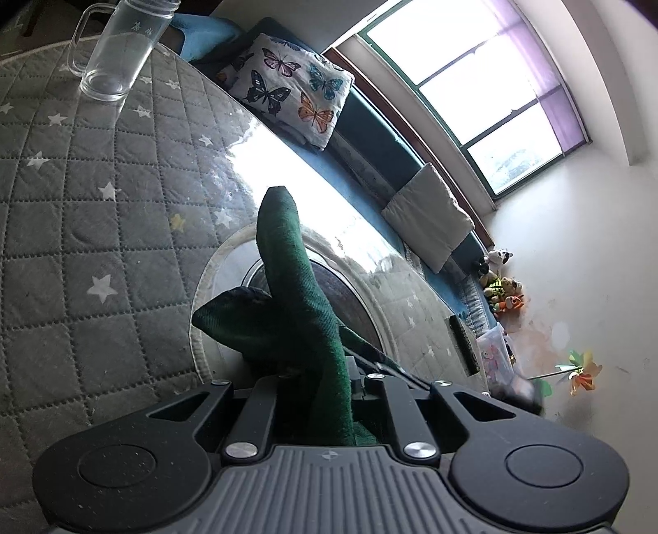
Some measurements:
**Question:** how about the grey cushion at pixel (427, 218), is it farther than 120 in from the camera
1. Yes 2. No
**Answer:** 2.

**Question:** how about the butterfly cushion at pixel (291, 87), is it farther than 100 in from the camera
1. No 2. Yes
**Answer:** 1.

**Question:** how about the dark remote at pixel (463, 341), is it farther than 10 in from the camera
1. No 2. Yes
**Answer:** 2.

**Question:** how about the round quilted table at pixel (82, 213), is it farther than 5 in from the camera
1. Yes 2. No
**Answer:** 1.

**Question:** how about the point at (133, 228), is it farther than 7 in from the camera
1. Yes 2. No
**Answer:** 1.

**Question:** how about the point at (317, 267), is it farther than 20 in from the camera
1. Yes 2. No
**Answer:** 2.

